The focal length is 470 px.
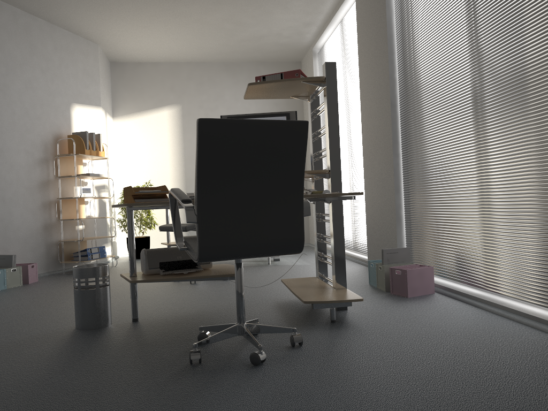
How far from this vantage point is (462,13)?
3.09m

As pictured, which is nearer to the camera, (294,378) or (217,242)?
(294,378)

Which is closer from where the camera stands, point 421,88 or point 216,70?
point 421,88

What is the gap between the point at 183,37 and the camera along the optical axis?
637 centimetres

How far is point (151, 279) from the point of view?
281 cm

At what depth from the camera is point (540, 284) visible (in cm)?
248

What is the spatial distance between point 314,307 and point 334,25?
447cm

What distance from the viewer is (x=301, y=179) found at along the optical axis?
2116mm

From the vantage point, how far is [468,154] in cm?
309

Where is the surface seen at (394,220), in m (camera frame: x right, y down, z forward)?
(1.06, 0.13, 4.18)

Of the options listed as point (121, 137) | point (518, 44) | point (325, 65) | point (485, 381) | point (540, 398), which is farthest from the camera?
point (121, 137)

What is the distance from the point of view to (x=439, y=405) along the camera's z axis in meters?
1.56

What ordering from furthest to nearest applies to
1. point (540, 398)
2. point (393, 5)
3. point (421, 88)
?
1. point (393, 5)
2. point (421, 88)
3. point (540, 398)

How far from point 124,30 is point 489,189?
4969 mm

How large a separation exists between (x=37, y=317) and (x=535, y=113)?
3296 millimetres

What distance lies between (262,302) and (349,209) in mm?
2656

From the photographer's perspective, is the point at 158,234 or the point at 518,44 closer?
the point at 518,44

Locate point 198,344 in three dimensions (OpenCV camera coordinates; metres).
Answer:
(-0.34, 0.62, 2.13)

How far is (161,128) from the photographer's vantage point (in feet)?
24.3

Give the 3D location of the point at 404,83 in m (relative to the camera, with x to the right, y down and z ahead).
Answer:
(1.10, -1.03, 4.01)

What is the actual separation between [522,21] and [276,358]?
2.15 meters

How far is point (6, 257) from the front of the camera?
4.68 metres

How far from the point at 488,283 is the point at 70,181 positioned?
4923 millimetres
